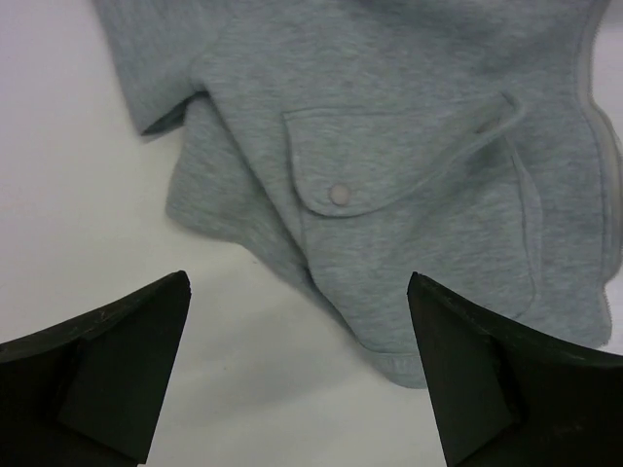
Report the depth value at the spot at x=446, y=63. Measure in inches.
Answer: 10.7 inches
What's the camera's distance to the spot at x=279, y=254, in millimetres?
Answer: 298 millimetres
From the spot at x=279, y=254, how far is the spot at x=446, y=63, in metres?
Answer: 0.186 metres
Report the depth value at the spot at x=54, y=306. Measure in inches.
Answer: 13.0 inches
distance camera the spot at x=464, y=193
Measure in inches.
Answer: 10.0 inches
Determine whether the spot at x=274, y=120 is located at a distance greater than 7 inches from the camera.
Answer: yep
